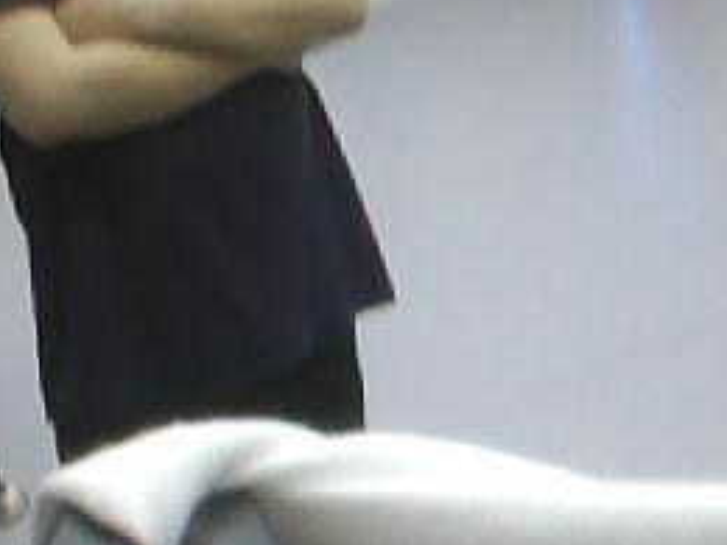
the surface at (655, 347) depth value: 291.7cm
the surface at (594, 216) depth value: 356.4cm
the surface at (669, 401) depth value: 273.1cm
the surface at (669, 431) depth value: 263.1cm
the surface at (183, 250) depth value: 135.5cm
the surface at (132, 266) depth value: 135.2cm
